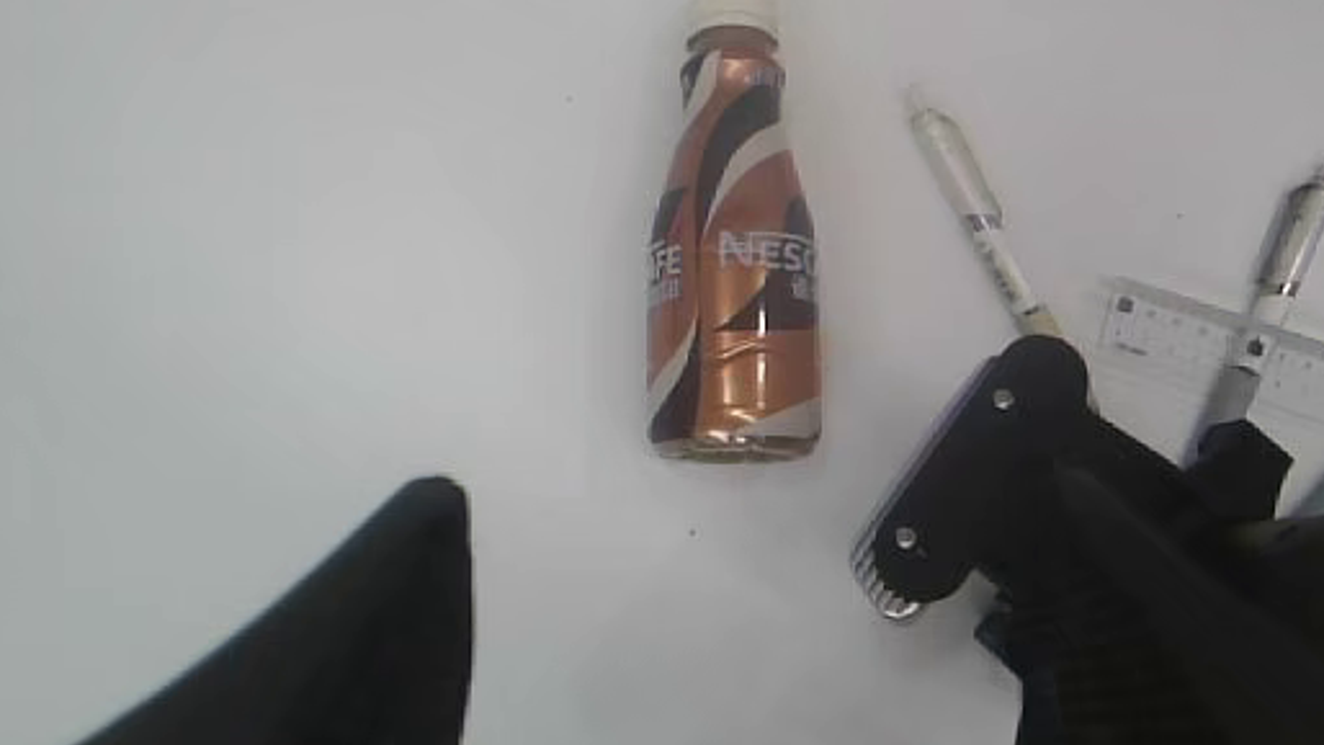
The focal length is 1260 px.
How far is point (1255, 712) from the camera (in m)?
0.079
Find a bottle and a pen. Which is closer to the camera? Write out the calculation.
Bottle: pixel (732, 271), depth: about 40.3 cm
Pen: pixel (1309, 207), depth: about 47.9 cm
Comparison: 40.3 < 47.9
Closer: bottle
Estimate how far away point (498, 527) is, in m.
0.434
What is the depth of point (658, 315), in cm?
41.6
